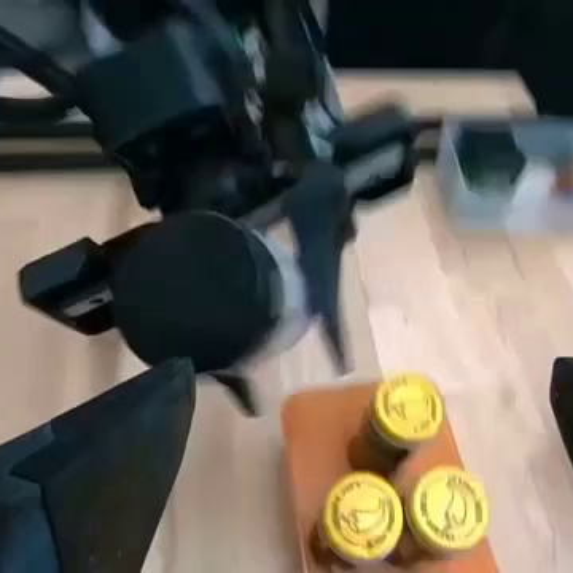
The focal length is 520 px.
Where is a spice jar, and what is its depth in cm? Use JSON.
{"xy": [358, 527], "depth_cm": 29.8}
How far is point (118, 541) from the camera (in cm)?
7.7
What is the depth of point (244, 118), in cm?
20.2
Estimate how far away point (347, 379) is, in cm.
47.2
